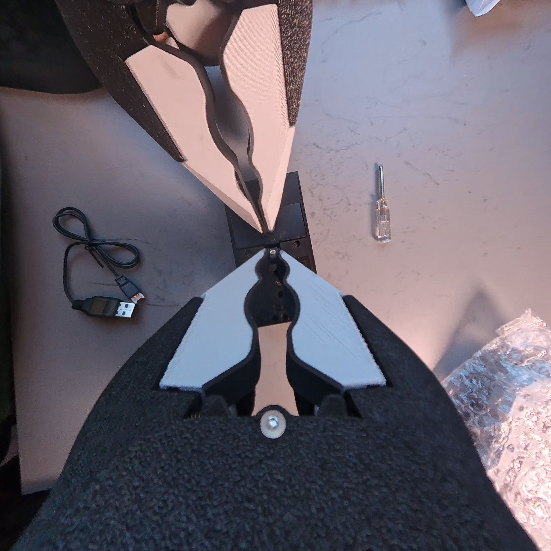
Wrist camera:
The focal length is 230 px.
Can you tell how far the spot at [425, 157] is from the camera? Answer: 18.5 centimetres
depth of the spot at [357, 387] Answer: 6.4 centimetres
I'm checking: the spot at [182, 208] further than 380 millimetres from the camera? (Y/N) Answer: N
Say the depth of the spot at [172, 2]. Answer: 8.8 centimetres
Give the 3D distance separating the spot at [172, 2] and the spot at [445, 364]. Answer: 26.8 centimetres
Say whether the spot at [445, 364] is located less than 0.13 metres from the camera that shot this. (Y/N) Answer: N
